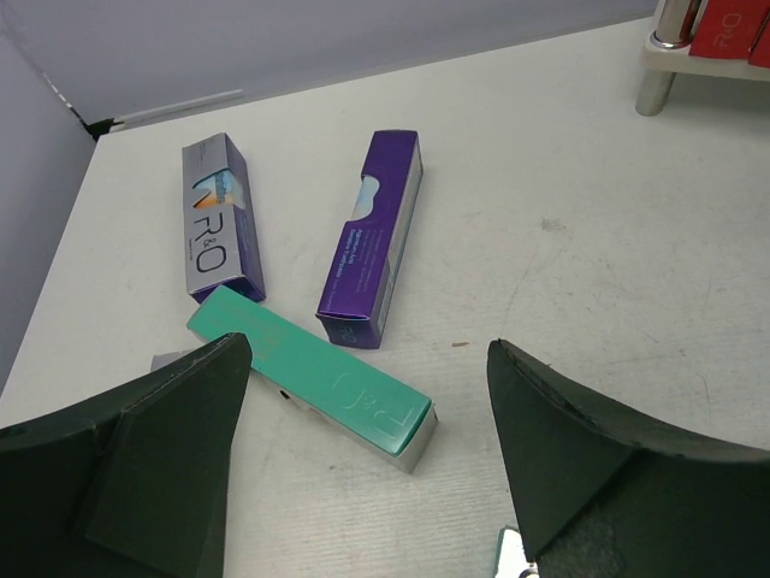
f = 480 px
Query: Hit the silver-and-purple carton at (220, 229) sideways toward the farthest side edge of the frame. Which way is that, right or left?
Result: Right.
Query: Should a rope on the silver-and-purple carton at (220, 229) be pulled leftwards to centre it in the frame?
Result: No.
